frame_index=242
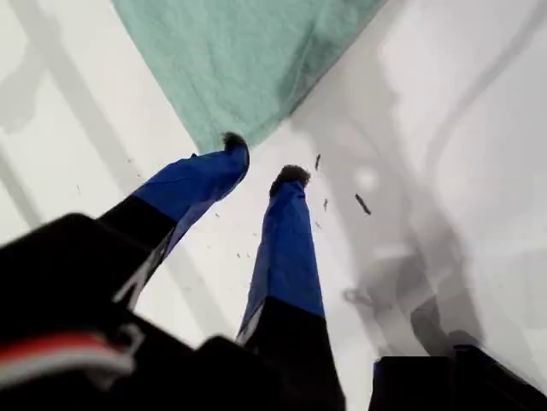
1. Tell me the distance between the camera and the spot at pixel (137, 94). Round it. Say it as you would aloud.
thirteen inches
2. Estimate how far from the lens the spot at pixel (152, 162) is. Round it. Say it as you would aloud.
thirteen inches
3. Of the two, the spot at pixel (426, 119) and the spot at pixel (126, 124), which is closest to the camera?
the spot at pixel (426, 119)
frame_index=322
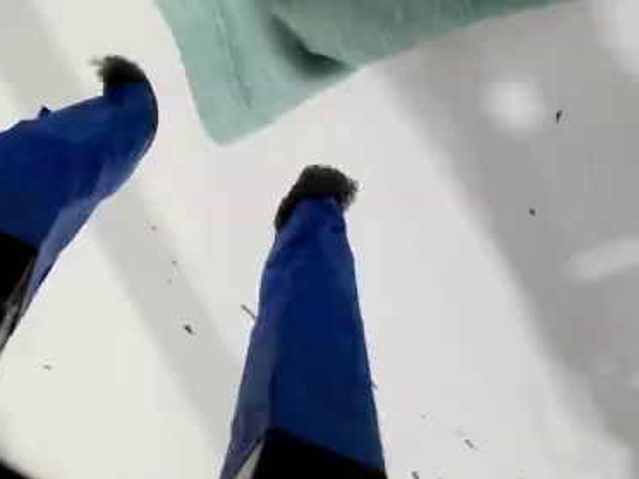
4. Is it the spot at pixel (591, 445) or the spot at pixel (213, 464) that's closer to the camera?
the spot at pixel (591, 445)
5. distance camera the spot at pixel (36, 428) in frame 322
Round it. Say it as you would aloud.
fifteen inches
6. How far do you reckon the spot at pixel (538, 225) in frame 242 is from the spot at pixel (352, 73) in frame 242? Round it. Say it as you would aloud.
five inches
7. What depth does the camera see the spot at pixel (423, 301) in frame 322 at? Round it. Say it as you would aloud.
ten inches
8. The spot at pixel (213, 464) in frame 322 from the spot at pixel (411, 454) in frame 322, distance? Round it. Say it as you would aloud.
three inches
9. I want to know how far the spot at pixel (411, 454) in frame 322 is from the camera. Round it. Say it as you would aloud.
twelve inches
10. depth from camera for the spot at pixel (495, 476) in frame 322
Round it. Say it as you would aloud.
eleven inches
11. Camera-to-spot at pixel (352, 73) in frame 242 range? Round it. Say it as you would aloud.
ten inches
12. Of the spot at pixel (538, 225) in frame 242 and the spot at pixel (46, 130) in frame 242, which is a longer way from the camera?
the spot at pixel (46, 130) in frame 242
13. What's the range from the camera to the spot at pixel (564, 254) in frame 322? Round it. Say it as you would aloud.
nine inches
